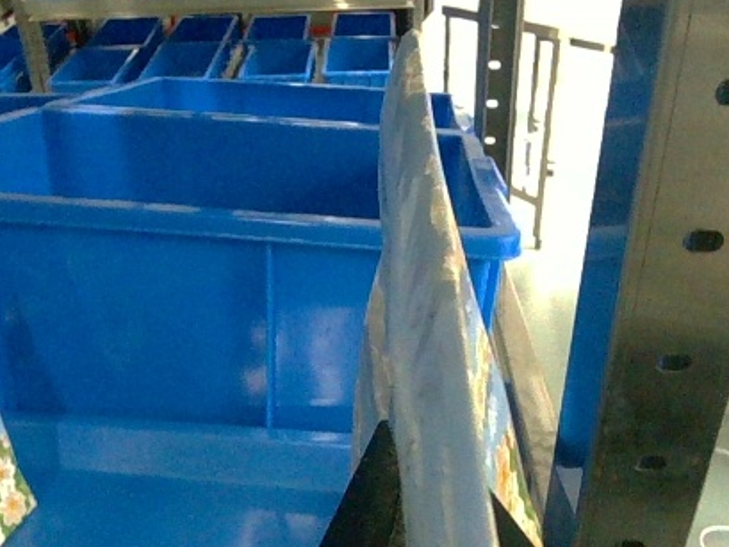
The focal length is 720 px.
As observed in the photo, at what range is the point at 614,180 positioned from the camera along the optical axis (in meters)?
0.259

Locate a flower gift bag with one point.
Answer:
(430,373)

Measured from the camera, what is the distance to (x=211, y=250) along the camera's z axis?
42.1cm

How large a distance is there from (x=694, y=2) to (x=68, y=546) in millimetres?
402

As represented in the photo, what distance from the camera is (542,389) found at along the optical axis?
56.0cm

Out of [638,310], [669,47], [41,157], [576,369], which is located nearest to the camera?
[669,47]

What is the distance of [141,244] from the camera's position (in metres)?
0.422

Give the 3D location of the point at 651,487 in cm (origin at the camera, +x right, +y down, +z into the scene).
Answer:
(11.8, 8.8, 29.7)

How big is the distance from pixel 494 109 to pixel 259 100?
1.033ft

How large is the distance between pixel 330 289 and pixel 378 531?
1.155ft

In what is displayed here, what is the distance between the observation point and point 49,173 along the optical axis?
0.750 meters

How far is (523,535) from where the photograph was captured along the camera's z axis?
0.076 metres

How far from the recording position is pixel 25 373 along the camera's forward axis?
1.526 feet

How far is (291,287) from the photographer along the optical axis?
42.7cm

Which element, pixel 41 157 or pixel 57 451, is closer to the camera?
pixel 57 451

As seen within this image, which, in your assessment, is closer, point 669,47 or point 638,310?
point 669,47

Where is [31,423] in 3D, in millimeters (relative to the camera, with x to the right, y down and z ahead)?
(-223, 101, 472)

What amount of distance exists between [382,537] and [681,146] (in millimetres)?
195
